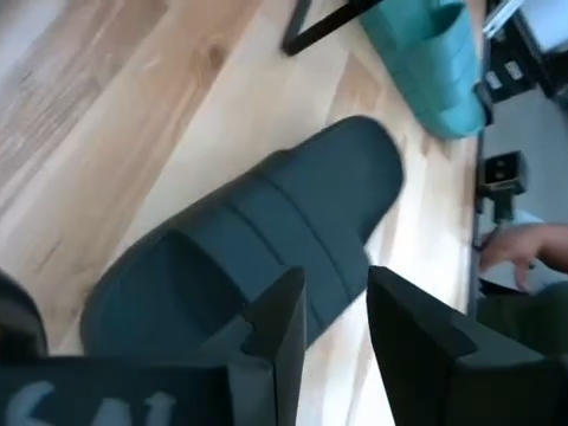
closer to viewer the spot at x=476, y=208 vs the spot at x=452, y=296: The spot at x=452, y=296.
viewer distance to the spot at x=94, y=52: 0.197 m.
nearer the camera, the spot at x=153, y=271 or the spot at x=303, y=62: The spot at x=153, y=271.
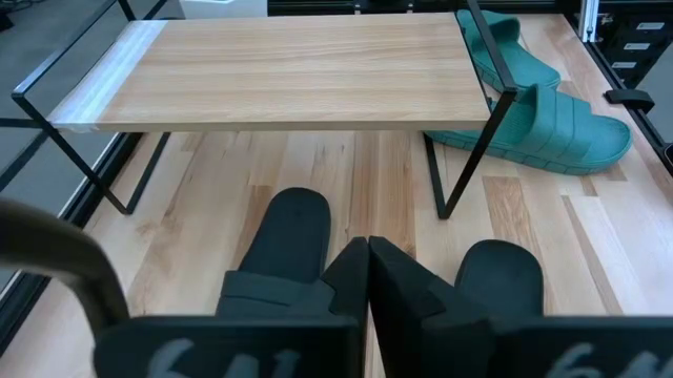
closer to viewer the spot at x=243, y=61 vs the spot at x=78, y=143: The spot at x=243, y=61.
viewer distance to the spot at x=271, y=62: 0.350 m.
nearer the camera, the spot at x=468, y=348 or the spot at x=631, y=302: The spot at x=468, y=348.
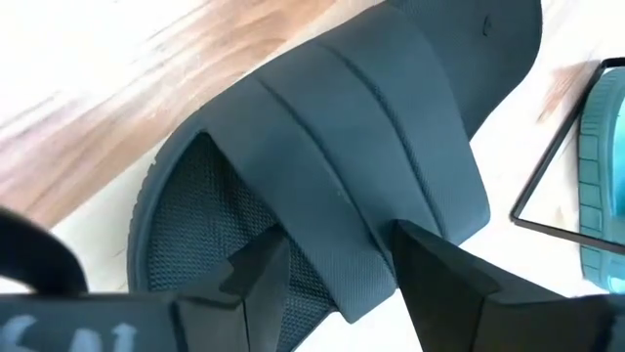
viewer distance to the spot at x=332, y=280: 0.105 m.
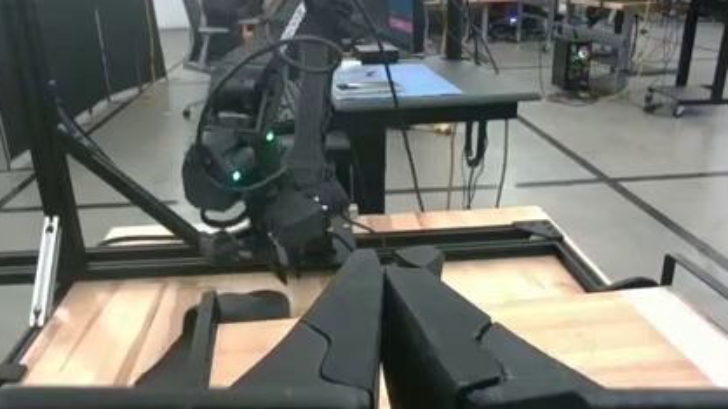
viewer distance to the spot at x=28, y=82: 0.693 m.
